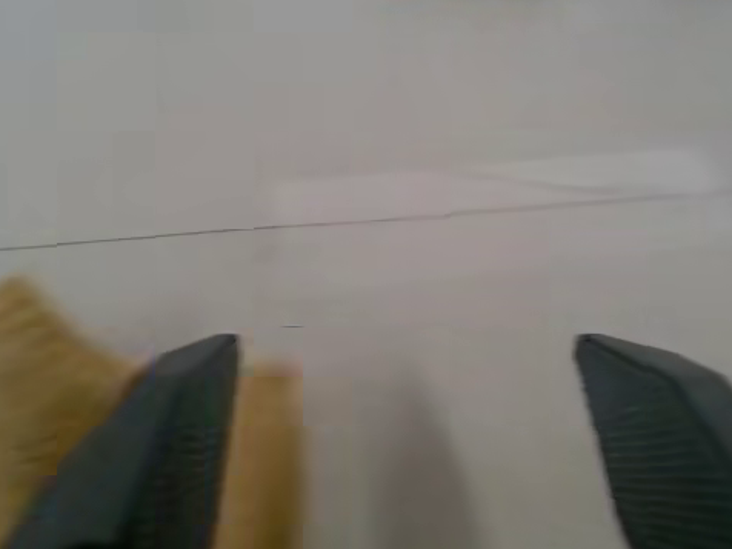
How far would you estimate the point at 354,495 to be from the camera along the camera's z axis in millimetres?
131

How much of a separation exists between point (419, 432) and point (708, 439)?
8.5 centimetres

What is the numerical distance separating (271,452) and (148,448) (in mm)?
72

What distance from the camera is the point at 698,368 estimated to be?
0.077 meters

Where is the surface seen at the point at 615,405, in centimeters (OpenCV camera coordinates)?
(3.7, 1.9, 8.9)

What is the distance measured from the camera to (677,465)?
0.071 metres

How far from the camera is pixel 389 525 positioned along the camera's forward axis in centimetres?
12.7

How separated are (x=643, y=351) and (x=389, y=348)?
85mm

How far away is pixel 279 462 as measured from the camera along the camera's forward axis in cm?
13.0

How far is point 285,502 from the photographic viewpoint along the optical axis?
0.125 metres

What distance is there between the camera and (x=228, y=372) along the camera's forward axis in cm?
9.4

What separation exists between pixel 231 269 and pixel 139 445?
0.411 feet

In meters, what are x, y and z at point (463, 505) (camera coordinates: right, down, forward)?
(0.022, 0.051, 0.132)

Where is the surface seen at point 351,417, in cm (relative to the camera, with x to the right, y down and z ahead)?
(-0.4, 3.5, 14.7)

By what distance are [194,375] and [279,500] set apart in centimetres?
5.9

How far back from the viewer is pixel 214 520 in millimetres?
81

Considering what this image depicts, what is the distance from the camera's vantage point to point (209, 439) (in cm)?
8.0
